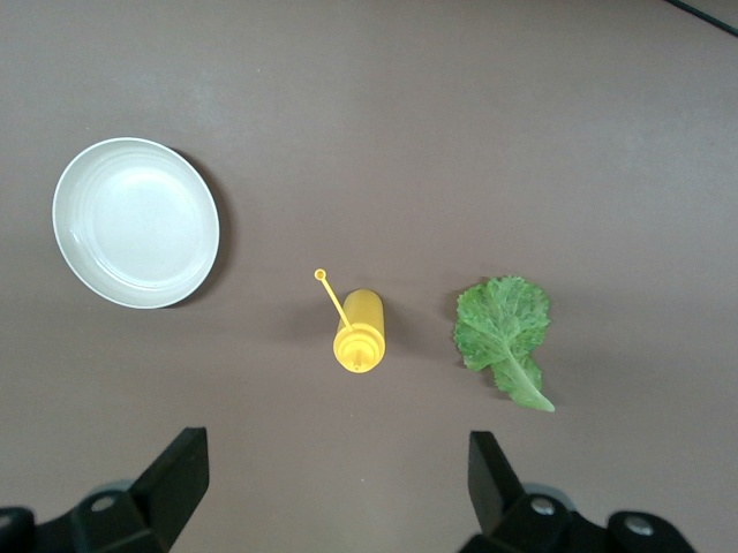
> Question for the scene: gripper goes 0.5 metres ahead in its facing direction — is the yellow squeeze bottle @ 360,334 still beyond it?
no
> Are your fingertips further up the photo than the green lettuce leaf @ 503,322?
no
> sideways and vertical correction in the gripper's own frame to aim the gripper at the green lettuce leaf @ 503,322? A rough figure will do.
right: 0.17 metres; down: 0.03 metres
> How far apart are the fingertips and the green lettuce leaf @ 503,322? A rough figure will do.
0.40 metres
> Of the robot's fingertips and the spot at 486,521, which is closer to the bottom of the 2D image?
the spot at 486,521
